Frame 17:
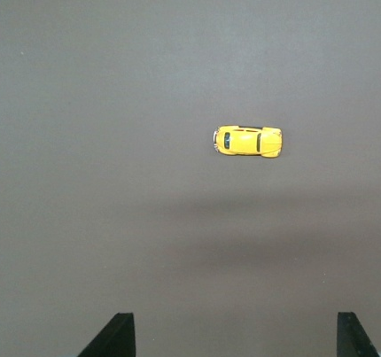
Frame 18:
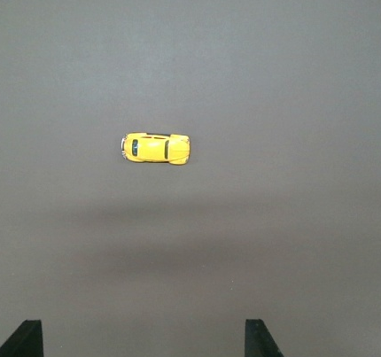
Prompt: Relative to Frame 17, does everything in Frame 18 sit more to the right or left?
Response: left

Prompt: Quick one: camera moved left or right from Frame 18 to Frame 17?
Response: left

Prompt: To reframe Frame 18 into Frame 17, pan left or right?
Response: left

